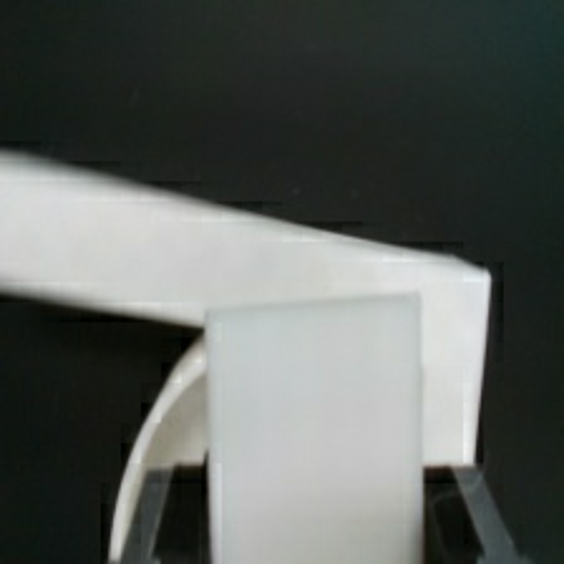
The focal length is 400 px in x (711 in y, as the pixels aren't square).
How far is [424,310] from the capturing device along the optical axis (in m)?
0.13

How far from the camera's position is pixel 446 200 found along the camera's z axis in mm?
157

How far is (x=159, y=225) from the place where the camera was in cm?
12.5

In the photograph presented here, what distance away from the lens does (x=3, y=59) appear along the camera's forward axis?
0.488 ft

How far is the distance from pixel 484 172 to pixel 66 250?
0.15 m

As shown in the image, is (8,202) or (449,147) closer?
(8,202)

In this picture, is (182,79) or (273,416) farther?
(182,79)

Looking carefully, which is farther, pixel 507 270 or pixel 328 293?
pixel 507 270

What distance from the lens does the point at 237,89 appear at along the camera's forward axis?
0.15 metres

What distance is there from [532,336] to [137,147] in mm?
162

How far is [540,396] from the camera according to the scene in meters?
0.16

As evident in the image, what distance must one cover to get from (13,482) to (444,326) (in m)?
0.17

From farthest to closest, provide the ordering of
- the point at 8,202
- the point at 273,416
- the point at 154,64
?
the point at 154,64 > the point at 8,202 > the point at 273,416

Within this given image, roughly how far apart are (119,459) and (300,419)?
0.12 m

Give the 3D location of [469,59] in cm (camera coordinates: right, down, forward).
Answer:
(7.0, -4.7, 15.3)

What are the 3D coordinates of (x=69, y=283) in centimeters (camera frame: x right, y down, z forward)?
(-6.9, 0.1, 12.6)

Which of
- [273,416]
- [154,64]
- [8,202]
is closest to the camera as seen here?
[273,416]

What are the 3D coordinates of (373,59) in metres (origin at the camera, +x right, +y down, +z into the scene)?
(0.034, -0.047, 0.152)

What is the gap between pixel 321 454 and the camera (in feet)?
0.24

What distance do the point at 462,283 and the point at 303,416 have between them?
0.08 meters

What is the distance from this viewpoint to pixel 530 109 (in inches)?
6.09

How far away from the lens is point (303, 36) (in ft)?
0.49

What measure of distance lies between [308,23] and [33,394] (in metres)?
0.14
